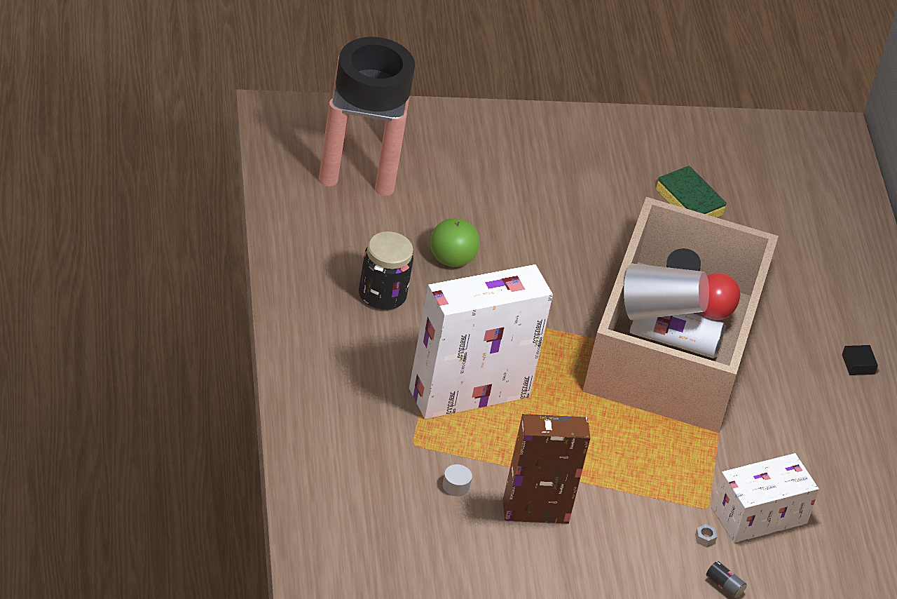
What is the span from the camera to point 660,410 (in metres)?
4.053

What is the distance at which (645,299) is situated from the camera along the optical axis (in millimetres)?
4054

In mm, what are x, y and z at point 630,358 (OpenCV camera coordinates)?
(252, 81, 4002)

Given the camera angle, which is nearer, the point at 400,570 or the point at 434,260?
the point at 400,570

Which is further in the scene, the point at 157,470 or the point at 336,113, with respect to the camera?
the point at 157,470

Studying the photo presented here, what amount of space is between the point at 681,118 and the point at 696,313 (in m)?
0.436

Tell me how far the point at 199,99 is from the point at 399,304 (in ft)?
4.489

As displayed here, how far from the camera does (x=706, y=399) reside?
4.014 m

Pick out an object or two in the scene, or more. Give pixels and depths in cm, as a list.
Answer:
- sponge [690, 192]: 436.4 cm

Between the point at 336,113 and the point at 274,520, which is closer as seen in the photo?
the point at 274,520

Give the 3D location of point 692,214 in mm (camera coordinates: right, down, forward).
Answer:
(354, -124, 4187)

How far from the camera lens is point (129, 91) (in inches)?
211.66

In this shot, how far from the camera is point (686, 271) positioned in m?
4.059

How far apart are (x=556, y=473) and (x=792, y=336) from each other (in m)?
0.560

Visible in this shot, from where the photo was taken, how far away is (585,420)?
3792 millimetres

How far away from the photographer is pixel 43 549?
180.16 inches

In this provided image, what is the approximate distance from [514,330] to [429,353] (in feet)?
0.390

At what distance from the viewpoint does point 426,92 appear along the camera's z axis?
5.490m
